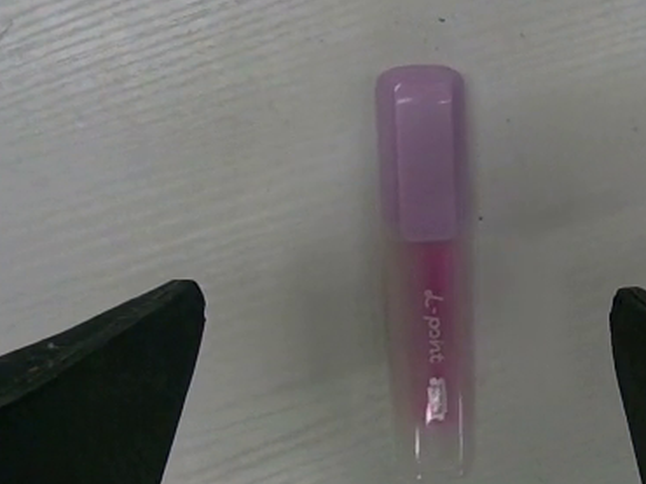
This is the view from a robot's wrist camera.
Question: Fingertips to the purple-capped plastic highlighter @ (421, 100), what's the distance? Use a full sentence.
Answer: The gap between the jaw tips and the purple-capped plastic highlighter @ (421, 100) is about 5.3cm.

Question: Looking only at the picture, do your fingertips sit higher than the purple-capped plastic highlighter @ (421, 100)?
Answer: No.

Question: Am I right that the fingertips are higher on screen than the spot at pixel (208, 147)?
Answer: No.

